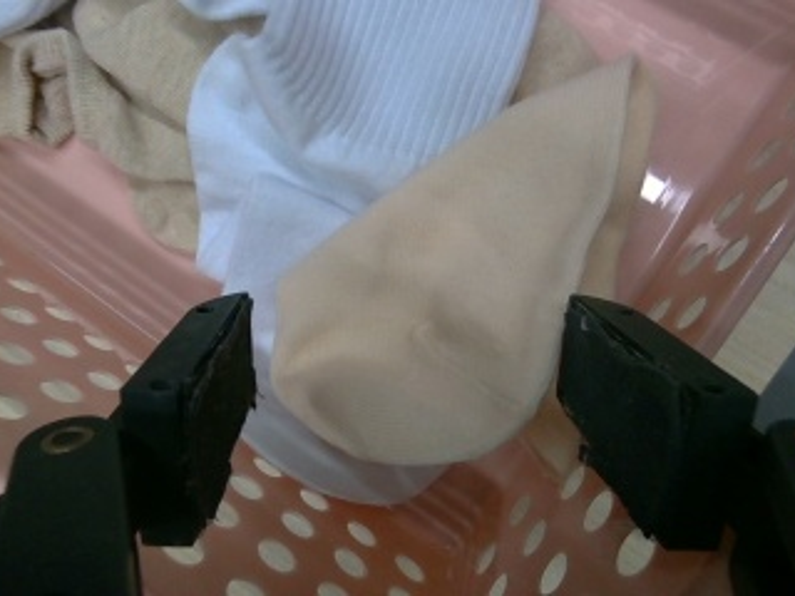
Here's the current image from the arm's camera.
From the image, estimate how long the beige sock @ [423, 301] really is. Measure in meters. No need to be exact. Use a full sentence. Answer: Taking its longest dimension, the beige sock @ [423, 301] measures about 0.10 meters.
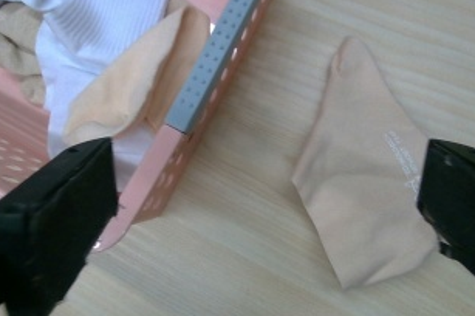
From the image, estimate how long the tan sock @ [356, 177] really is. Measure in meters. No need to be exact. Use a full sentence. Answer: Taking its longest dimension, the tan sock @ [356, 177] measures about 0.12 meters.
